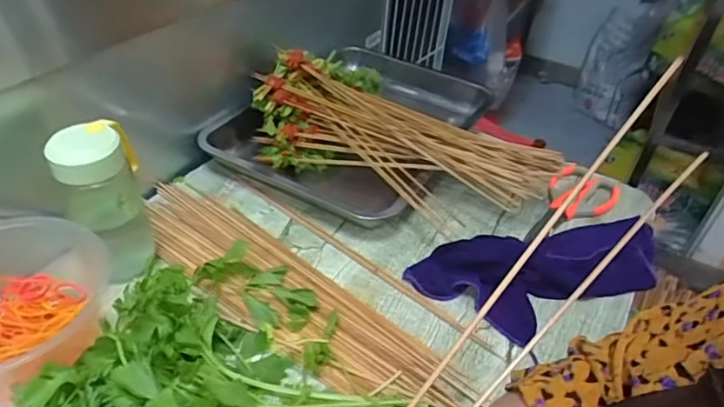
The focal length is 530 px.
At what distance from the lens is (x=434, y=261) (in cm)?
57.9

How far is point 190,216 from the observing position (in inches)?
25.36

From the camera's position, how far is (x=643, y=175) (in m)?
1.725

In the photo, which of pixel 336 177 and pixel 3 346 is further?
pixel 336 177

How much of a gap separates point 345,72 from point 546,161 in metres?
0.349

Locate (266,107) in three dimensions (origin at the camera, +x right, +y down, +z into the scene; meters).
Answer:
(-0.132, -0.133, 0.740)

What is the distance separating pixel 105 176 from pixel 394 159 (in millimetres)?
340

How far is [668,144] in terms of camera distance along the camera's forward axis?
5.330 ft

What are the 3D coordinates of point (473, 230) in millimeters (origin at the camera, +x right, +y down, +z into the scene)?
(139, 34, 666)

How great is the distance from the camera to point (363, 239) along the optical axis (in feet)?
2.090

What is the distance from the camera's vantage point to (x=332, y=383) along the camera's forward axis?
48.4 cm

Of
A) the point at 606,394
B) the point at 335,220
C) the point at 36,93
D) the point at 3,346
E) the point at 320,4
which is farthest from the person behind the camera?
the point at 320,4

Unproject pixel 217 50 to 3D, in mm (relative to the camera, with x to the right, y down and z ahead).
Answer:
(-205, -218, 762)

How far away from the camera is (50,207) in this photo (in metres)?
0.562

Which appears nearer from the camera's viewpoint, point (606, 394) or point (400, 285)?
point (606, 394)

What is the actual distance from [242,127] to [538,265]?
43.3 cm

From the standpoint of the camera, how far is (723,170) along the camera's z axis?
65.84 inches

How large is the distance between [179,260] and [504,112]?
2.333 m

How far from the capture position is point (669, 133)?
1.595m

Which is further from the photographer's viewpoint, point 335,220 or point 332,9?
point 332,9

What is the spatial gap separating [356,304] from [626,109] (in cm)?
233.3

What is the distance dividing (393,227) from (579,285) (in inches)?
8.66

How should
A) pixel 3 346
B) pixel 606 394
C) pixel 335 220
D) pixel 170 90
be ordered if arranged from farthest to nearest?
pixel 170 90
pixel 335 220
pixel 3 346
pixel 606 394
